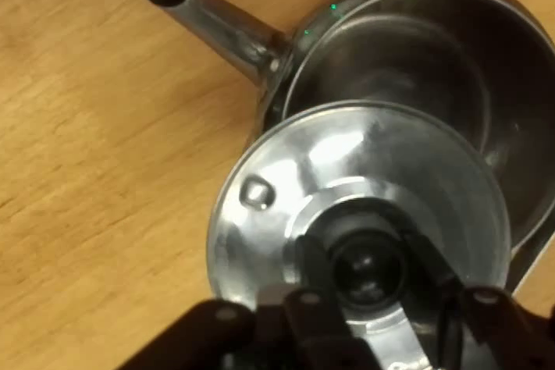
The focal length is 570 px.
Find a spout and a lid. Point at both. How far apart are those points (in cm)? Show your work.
Spout: at (240, 37), depth ≈ 19.6 cm
Lid: at (355, 152), depth ≈ 17.5 cm
Offset in the image plane ≈ 5.5 cm
Depth offset = 19.6 − 17.5 = 2.1 cm
Distance = √(offset in the image plane² + depth offset²) = √(5.5² + 2.1²) = 5.9 cm
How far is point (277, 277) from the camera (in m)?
0.182
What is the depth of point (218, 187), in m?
0.266
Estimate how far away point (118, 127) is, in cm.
26.0
